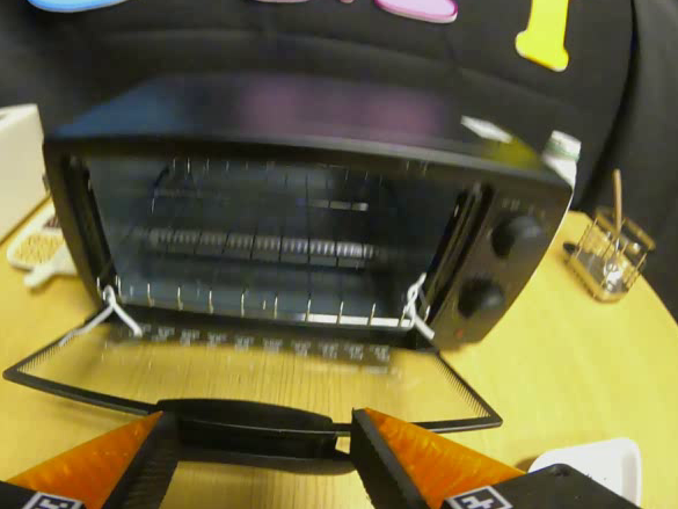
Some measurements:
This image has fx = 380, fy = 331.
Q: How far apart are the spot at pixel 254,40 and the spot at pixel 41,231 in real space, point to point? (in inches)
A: About 17.9 inches
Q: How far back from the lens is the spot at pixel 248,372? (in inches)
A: About 10.8 inches
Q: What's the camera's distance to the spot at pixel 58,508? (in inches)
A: About 1.9 inches
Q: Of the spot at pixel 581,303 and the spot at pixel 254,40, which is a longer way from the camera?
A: The spot at pixel 254,40
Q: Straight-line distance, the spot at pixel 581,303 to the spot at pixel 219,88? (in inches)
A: About 18.8 inches
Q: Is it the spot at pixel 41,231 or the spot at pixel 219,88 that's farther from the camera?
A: The spot at pixel 41,231
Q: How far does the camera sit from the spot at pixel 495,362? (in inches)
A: About 12.5 inches
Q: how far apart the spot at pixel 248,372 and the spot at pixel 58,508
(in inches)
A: About 9.0 inches
